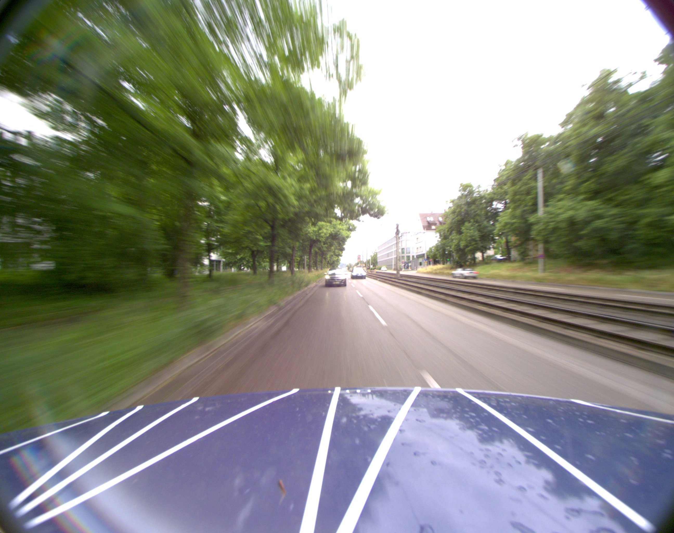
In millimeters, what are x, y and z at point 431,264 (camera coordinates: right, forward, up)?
(23149, 59132, 1109)

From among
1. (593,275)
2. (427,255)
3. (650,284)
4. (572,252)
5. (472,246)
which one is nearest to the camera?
(650,284)

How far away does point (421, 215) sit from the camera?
72035 mm

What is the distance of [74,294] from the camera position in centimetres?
1014

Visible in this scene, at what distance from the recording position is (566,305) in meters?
9.24

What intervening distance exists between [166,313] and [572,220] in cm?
2593

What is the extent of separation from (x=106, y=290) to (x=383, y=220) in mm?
13369

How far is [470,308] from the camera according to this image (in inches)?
343

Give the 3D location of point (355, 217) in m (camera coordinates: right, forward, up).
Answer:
(0.84, 11.75, 2.58)

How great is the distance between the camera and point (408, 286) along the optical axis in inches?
702

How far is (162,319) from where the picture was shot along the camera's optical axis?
5140 millimetres

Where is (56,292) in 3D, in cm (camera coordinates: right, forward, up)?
(-1025, 862, -87)

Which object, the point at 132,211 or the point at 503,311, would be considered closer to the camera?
the point at 132,211

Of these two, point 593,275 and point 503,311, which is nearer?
point 503,311

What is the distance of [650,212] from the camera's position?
1517cm

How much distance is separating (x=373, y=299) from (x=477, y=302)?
4.69 metres

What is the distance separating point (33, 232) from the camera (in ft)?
34.4

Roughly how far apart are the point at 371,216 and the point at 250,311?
896 cm

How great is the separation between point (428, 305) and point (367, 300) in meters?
2.82

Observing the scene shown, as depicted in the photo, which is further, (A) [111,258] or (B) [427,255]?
(B) [427,255]

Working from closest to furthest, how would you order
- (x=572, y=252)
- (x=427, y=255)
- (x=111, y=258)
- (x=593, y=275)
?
(x=111, y=258) < (x=593, y=275) < (x=572, y=252) < (x=427, y=255)

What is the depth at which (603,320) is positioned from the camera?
675cm

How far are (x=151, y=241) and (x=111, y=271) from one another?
1.98 meters
